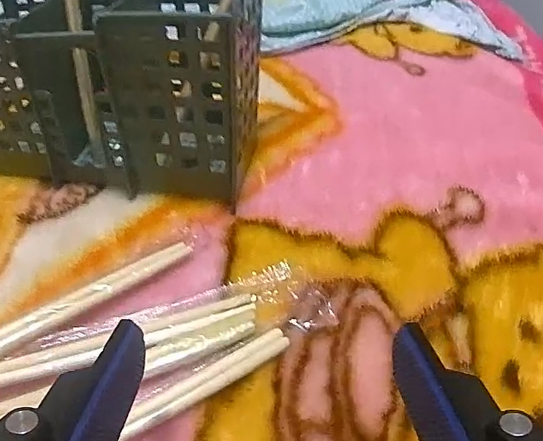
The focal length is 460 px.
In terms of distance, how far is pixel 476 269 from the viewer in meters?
0.22

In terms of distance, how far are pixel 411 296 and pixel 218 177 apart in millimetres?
112

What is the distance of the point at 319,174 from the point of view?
0.873 feet

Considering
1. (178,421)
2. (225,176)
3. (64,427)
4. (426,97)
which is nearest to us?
(64,427)

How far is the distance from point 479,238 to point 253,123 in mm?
146

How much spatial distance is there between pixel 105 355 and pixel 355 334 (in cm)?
12.3

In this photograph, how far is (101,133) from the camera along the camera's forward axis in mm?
230

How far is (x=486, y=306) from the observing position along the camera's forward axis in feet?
0.66

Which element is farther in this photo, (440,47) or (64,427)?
(440,47)

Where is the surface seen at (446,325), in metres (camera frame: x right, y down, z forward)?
(0.079, 0.048, 0.196)

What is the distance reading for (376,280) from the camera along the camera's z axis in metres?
0.21

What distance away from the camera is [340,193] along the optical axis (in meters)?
0.26

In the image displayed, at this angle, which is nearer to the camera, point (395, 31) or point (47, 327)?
point (47, 327)

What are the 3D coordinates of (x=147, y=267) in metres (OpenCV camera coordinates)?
(-0.057, 0.022, 0.210)

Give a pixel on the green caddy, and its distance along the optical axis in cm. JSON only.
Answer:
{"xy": [114, 81], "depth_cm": 20.1}

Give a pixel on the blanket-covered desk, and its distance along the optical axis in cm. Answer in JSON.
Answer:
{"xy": [536, 143], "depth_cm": 29.6}

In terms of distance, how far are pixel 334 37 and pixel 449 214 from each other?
0.23 meters

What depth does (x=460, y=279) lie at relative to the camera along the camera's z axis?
21.3 centimetres

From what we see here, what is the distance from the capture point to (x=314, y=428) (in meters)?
0.16
